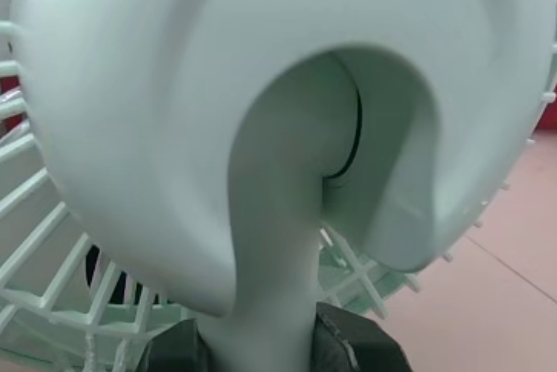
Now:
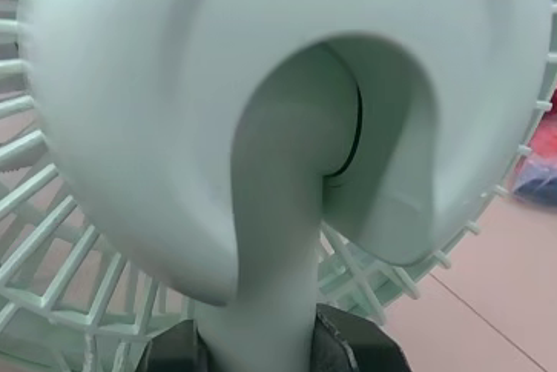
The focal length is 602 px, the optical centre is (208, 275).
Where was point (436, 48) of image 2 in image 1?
moved
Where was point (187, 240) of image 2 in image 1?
moved
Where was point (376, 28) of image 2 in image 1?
moved
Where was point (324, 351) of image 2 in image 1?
on the gripper
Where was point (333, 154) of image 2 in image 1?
on the gripper
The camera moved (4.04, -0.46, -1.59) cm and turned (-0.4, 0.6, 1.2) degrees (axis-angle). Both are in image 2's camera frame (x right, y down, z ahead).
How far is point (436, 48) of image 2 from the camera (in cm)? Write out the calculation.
In image 1: it moved, so can't triangulate
Estimated depth ≈ 5.7 cm
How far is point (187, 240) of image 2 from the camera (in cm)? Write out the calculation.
In image 1: it moved, so can't triangulate
Estimated depth ≈ 5.8 cm
